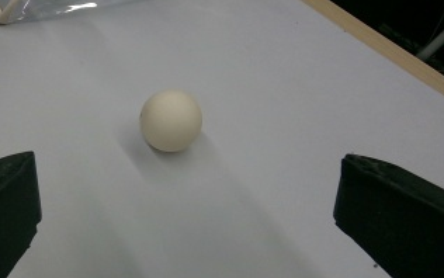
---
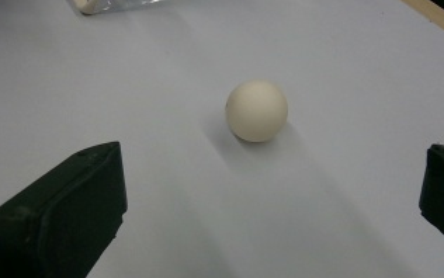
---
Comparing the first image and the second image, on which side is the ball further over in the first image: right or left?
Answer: left
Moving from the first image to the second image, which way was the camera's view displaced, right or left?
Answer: left
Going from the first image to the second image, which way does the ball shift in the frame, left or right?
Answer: right
